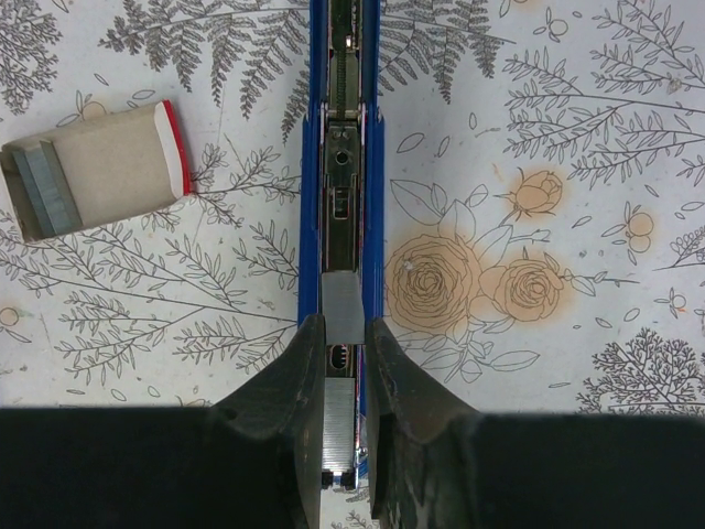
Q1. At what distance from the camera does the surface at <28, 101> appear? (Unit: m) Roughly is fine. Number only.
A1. 0.19

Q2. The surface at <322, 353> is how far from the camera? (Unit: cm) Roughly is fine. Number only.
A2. 11

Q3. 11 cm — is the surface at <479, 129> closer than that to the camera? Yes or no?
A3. no

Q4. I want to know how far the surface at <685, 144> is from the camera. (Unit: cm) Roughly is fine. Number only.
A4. 19

